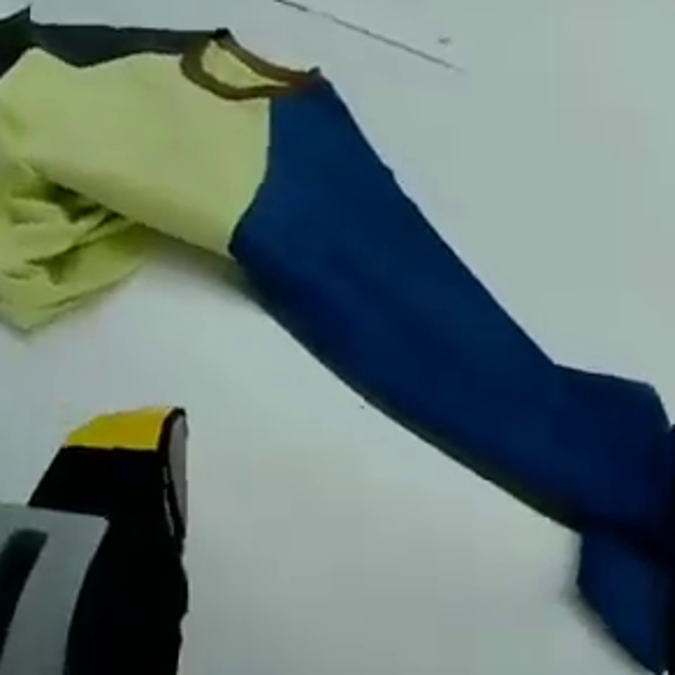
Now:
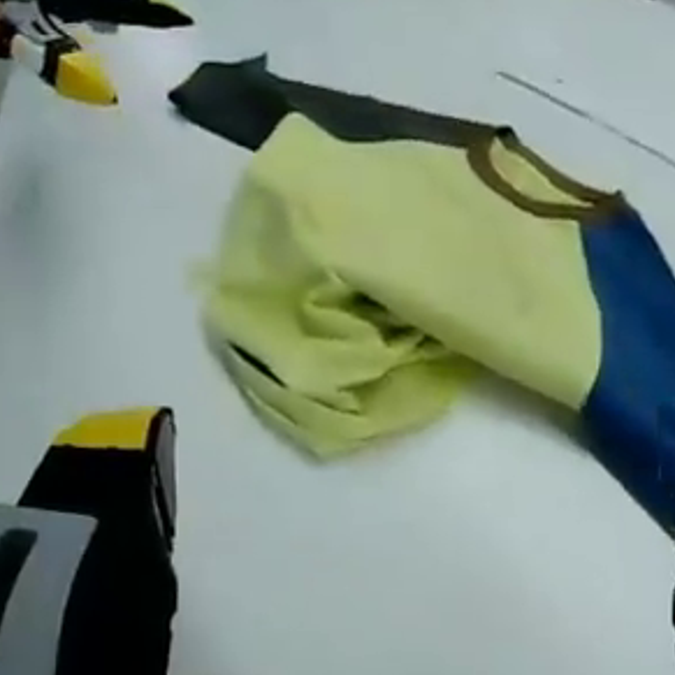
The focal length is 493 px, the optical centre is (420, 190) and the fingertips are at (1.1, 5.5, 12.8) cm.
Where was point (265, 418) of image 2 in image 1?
out of view
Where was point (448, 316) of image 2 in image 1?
[124, 190]
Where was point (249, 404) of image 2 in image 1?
out of view
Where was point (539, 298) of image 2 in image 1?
[213, 166]
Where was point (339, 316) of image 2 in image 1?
[34, 204]
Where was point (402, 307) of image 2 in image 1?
[86, 188]
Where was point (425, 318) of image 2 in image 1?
[105, 195]
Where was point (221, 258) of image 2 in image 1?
out of view
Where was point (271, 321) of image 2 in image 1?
out of view
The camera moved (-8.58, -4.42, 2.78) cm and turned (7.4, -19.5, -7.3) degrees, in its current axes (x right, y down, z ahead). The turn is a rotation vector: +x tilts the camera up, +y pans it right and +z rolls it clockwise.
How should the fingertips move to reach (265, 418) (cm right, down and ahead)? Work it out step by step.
In image 1: out of view, so can't triangulate
Estimated depth ≈ 20.2 cm
Right of the camera ≈ -7.1 cm
Down from the camera ≈ 10.5 cm
From the fingertips = (right, down, depth) - fingertips = (-7.1, 10.5, 20.2) - (1.1, 5.5, 12.8) = (-8.2, 5.0, 7.4) cm
Between the fingers? no
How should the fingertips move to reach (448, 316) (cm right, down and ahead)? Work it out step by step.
In image 1: (124, 190)
Lens distortion: too large to triangulate
Estimated depth ≈ 22.7 cm
Right of the camera ≈ 1.3 cm
Down from the camera ≈ 6.0 cm
From the fingertips = (right, down, depth) - fingertips = (1.3, 6.0, 22.7) - (1.1, 5.5, 12.8) = (0.2, 0.5, 9.9) cm
Between the fingers? no
